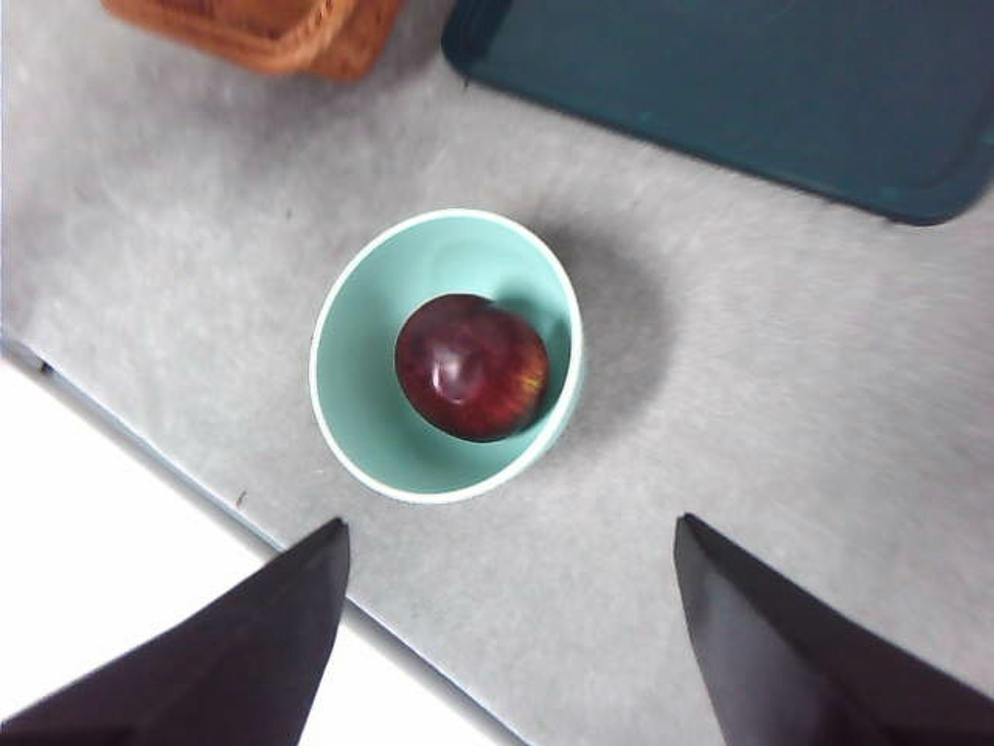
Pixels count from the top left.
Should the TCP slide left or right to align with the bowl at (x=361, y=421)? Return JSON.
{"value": "left"}

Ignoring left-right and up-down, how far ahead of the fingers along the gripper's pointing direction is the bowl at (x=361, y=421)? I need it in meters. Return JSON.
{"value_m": 0.17}

